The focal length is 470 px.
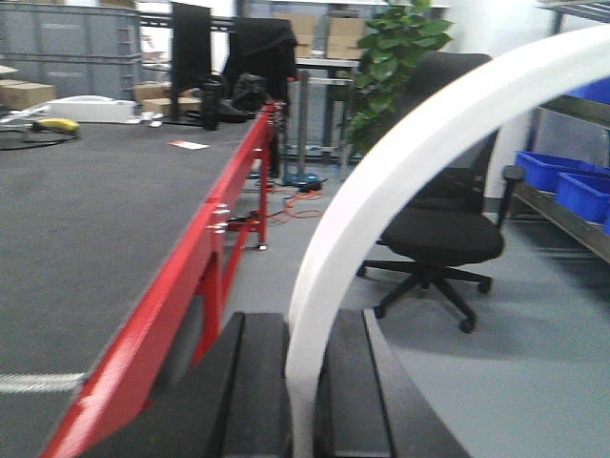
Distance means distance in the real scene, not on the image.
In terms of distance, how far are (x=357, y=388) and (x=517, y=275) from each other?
2.837 metres

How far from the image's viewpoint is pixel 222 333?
0.330 feet

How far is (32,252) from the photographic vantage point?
31.20 inches

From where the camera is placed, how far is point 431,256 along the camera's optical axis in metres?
1.904

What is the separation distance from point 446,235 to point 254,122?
1.000 m

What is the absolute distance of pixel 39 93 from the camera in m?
2.030

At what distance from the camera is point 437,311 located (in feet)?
7.364

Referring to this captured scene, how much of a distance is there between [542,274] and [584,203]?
0.466 m

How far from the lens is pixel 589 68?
2.97 inches

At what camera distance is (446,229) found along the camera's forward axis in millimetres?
2089

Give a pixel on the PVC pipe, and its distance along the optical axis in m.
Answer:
(380, 162), 0.087 m

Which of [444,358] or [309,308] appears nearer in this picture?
[309,308]

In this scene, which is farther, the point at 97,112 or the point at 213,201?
the point at 97,112

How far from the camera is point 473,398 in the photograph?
172.9cm

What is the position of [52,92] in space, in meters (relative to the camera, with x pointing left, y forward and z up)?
(1.081, 2.147, 0.528)

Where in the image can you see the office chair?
(438,239)

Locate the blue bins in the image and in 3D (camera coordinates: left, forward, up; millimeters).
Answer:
(538, 170), at (-1471, 2840, 231)

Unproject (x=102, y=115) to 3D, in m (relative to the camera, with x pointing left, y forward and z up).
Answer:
(0.791, 1.978, 0.387)

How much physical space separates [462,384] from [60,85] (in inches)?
89.68

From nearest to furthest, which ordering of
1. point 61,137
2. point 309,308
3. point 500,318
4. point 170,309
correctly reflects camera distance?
point 309,308 < point 170,309 < point 61,137 < point 500,318
